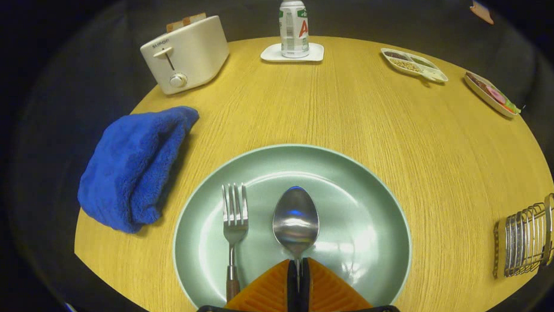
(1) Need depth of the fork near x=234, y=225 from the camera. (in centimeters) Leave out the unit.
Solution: 16.4
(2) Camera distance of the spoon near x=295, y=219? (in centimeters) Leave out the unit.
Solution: 14.6
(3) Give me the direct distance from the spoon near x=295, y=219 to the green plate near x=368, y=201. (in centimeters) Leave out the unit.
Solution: 7.2
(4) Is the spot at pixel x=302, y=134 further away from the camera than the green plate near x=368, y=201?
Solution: Yes
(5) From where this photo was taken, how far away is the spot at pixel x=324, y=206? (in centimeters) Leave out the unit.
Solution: 16.7
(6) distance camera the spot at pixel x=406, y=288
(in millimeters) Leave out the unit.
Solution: 105
